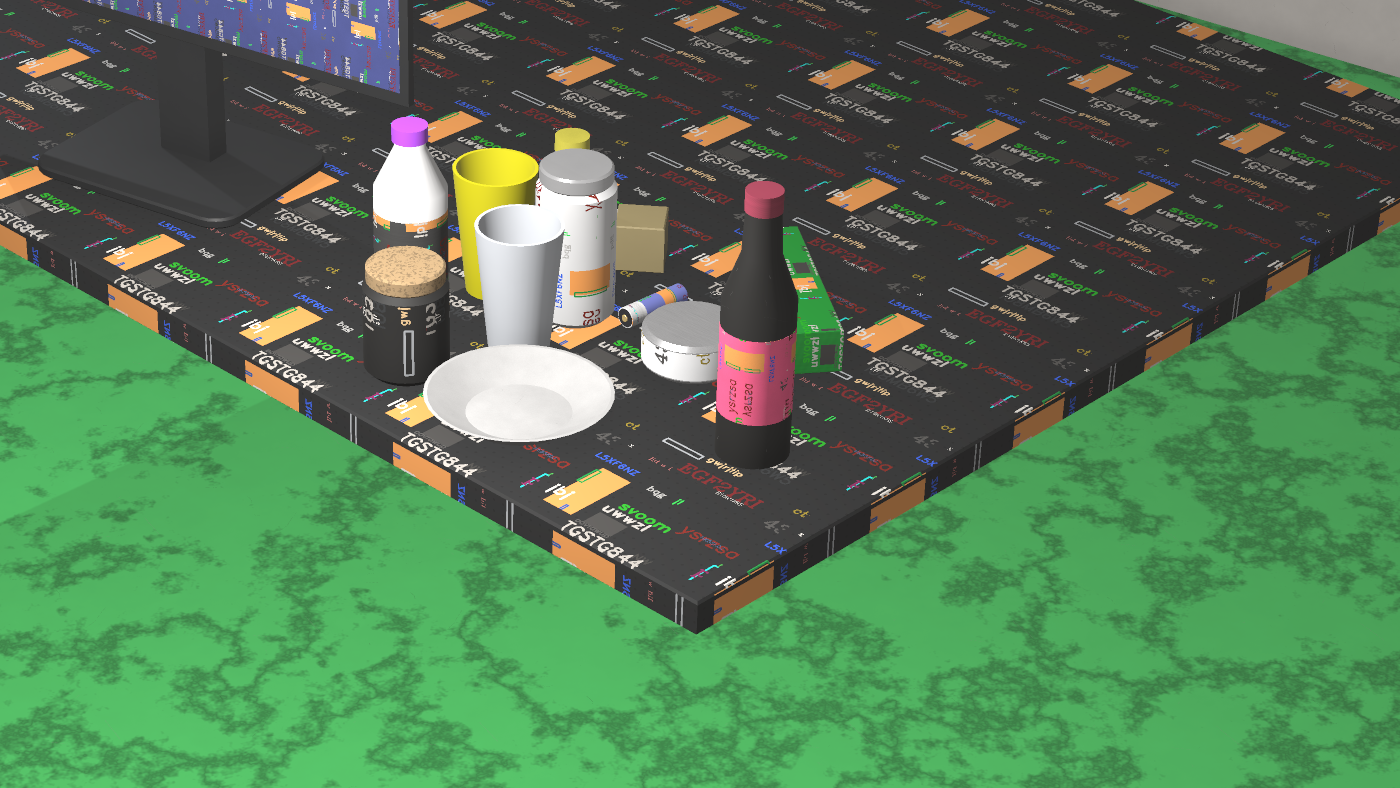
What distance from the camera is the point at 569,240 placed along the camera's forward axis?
276.1 cm

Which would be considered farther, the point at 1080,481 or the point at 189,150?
the point at 1080,481

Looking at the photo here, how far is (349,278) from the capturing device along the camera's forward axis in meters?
2.87

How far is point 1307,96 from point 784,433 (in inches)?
34.56

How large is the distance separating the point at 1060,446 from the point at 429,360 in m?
1.47

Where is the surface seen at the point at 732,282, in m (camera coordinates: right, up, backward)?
(0.025, 0.085, -2.565)

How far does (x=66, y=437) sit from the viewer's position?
395.7 centimetres

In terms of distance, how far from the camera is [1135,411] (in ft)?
13.43

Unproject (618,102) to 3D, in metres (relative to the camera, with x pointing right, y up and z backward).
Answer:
(-0.078, 0.278, -3.188)

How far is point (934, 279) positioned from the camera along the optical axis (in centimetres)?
290.6

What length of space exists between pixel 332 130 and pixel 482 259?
447mm

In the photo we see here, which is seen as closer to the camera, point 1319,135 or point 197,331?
point 197,331

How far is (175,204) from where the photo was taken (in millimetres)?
2956

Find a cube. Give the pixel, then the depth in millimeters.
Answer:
(641, 238), 2881 millimeters

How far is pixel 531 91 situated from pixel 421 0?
0.24 meters

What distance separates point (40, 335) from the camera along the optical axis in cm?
416.2

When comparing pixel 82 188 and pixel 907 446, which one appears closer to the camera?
pixel 907 446

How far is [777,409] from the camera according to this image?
260.5 centimetres

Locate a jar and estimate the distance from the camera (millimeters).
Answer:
(586, 233), 2759 millimeters
